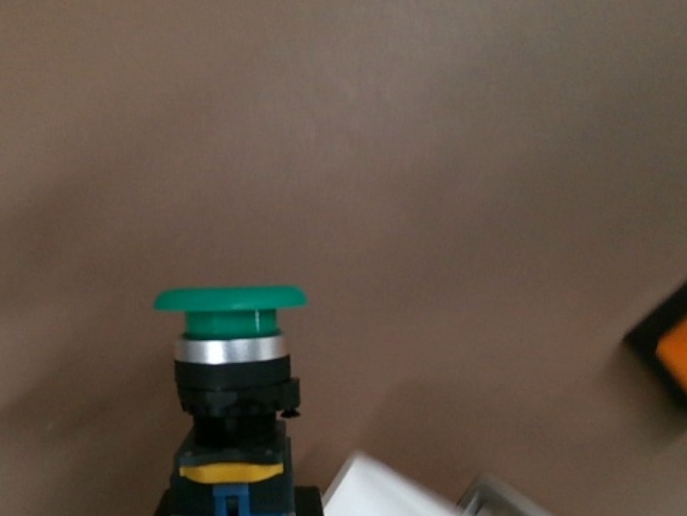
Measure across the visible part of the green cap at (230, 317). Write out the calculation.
True size ≈ 1.2 cm
Edges: (230, 288), (231, 338)
Apparent size = √((231 − 230)² + (338 − 288)²) = 50 px
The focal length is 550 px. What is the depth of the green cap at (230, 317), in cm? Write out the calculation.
Depth = focal length × true size / apparent size = 550 × 1.2 / 50 = 13.2 cm
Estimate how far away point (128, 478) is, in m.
0.368
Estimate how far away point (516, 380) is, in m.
0.380
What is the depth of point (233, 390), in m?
0.128
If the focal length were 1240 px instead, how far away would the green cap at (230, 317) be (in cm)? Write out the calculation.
Depth = focal length × true size / apparent size = 1240 × 1.2 / 50 = 29.8 cm
